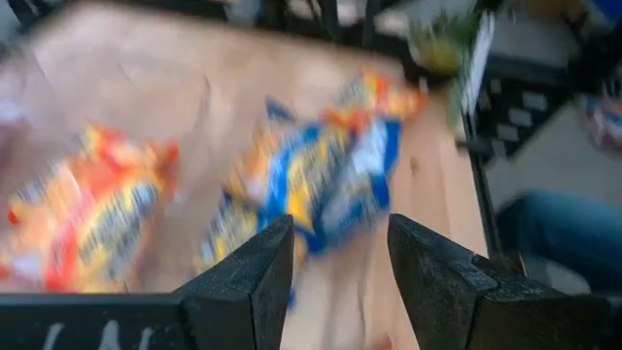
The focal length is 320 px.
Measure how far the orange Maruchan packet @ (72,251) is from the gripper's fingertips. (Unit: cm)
26.6

